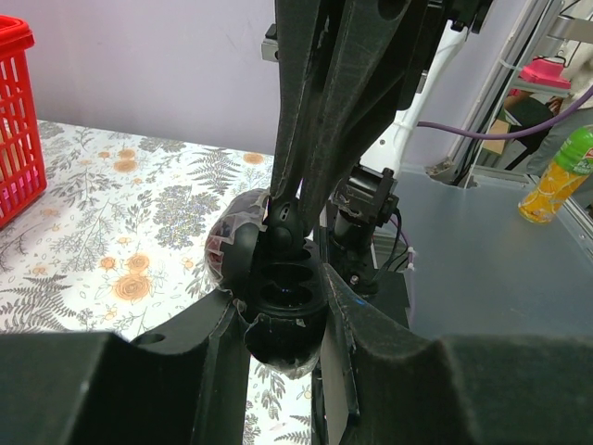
What is the depth value of the surface at (327, 250), in centimetres?
Roughly 55.7 centimetres.
What's the distance to the surface at (308, 349) from the camera position, in centimetres?
Roughly 9.6 centimetres.
In this picture, how far from the camera is the surface at (261, 73), in centimetres?
Roughly 69.0 centimetres.
